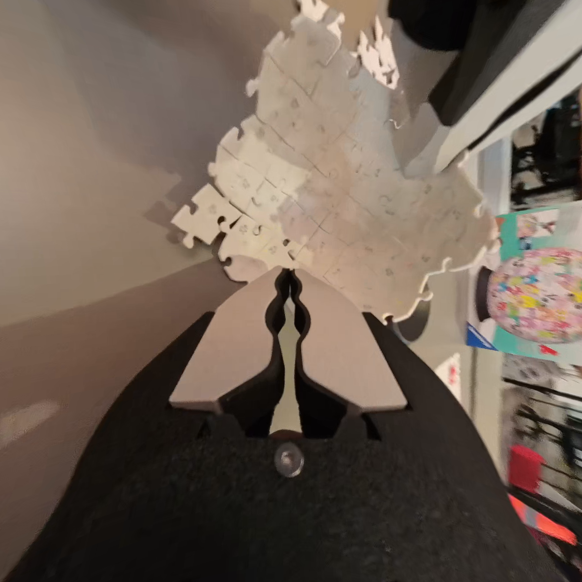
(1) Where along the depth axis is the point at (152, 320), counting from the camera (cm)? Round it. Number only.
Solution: 12
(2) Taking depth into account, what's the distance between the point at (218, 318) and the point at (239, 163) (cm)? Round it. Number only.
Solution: 9
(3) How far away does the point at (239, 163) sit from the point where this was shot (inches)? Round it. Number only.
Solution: 5
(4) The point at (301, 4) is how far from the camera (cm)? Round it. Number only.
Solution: 17
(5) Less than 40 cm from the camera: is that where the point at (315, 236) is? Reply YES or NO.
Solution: YES
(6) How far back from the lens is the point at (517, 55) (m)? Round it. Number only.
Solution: 0.06
